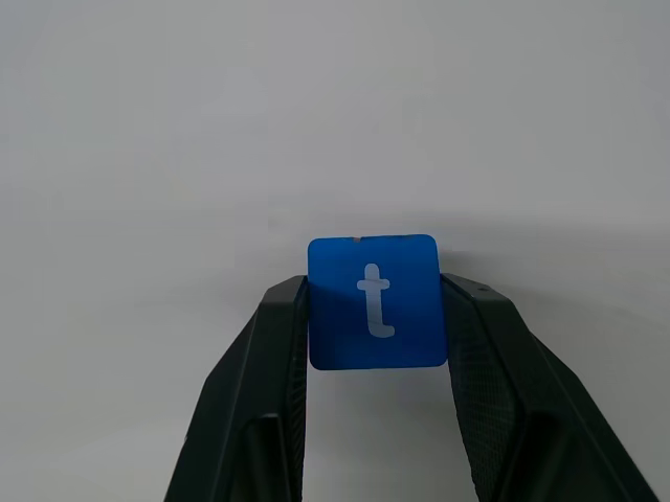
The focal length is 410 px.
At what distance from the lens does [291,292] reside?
8.4 centimetres

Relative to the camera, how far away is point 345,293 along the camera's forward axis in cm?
9.3

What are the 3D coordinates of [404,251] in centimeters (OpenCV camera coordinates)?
(1.7, 0.0, 9.5)

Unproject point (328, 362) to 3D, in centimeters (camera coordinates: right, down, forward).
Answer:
(0.0, 2.4, 9.0)

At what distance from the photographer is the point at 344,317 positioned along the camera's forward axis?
0.092m

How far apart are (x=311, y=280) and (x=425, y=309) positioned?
0.026 metres

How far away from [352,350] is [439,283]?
0.081 feet

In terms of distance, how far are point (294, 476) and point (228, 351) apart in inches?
0.88

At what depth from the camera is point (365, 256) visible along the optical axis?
0.095m

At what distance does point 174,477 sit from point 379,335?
1.95 inches

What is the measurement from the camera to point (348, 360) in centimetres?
9.0

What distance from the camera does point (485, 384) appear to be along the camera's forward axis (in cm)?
6.8

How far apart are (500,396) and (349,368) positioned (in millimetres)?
35

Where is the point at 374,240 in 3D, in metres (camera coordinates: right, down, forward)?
(0.010, -0.003, 0.096)

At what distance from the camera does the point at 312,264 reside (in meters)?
0.096

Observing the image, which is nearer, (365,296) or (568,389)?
(568,389)

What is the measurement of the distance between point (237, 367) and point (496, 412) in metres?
0.041

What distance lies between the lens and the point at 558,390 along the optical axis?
0.061 m

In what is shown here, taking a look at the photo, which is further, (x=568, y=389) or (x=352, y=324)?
(x=352, y=324)

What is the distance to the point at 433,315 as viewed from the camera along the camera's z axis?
9.1cm
